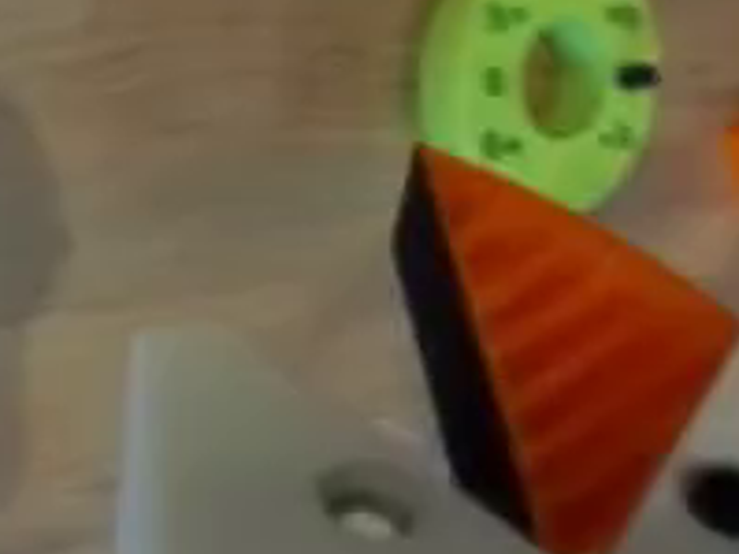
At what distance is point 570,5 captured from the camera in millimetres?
452

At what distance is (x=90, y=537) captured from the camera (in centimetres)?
37.0

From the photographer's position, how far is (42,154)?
352 mm

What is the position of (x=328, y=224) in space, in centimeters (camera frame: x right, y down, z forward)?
(-1.3, -1.6, 41.6)

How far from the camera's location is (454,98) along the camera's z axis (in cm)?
42.2

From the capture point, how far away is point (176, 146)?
37.9 centimetres

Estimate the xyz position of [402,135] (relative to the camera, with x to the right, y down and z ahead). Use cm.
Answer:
(1.0, -4.4, 43.2)

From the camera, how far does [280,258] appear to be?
0.405 m

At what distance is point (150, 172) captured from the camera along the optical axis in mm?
374

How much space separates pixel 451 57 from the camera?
0.425 meters

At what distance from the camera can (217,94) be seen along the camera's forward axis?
0.387m
